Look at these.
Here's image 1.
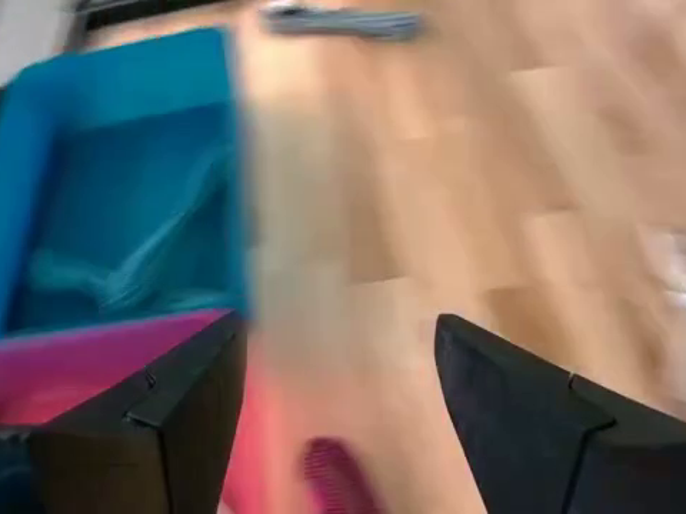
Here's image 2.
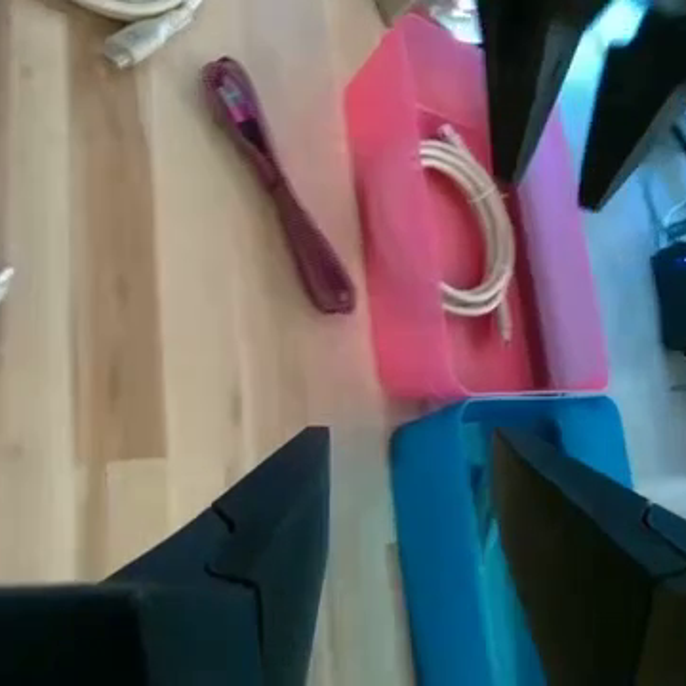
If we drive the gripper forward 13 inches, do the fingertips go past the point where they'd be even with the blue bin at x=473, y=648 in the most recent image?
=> yes
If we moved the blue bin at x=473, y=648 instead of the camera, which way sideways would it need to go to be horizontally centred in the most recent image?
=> left
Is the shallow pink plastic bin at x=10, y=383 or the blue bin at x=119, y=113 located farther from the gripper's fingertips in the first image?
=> the blue bin
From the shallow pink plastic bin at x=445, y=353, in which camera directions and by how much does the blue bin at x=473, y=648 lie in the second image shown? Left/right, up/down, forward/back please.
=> right 0.5 inches; down 6.3 inches; back 0.9 inches
